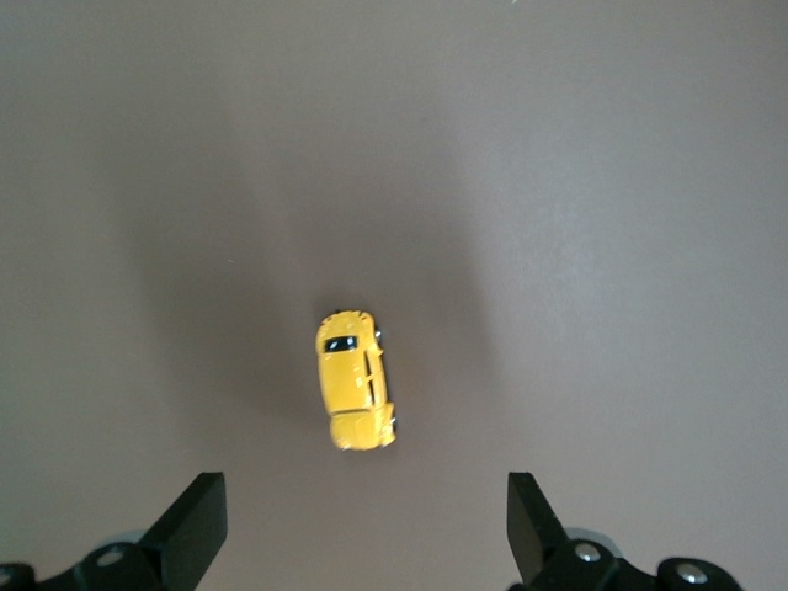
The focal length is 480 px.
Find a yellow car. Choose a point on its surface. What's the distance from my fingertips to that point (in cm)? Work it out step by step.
Where the fingertips would meet: at (367, 481), depth ≈ 16.4 cm
Yellow car: at (360, 409), depth ≈ 33.7 cm
Ahead = object depth - fingertip depth = 33.7 - 16.4 = 17.3 cm
Right of the fingertips ≈ -1.6 cm
Down from the fingertips ≈ 1.4 cm
Total distance = √(ahead² + right² + down²) = √(17.3² + (-1.6)² + 1.4²) = 17.4 cm
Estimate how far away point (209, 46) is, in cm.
36.2
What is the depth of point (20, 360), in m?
0.426
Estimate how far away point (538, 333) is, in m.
0.341
